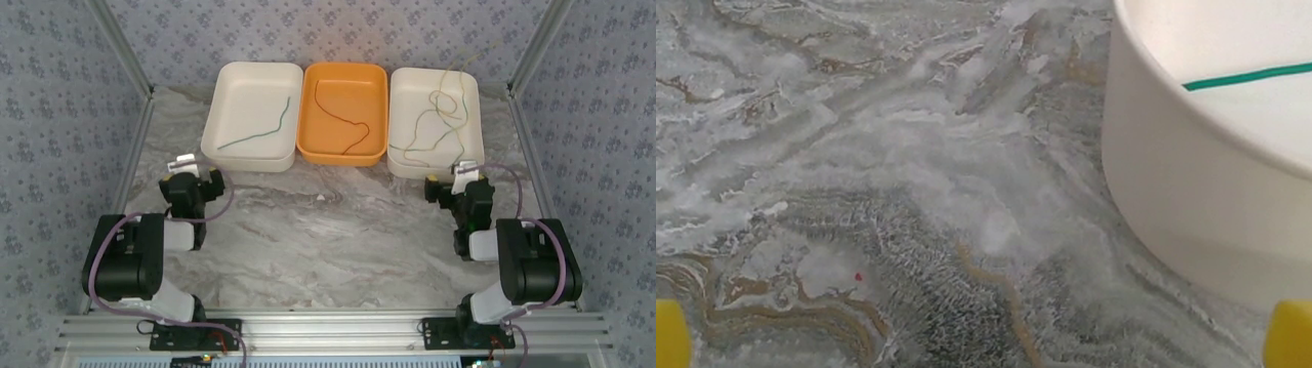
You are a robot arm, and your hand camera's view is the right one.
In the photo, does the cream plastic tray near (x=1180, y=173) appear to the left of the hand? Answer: no
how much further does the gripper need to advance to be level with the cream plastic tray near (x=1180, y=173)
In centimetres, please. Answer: About 3.9 centimetres along the axis.
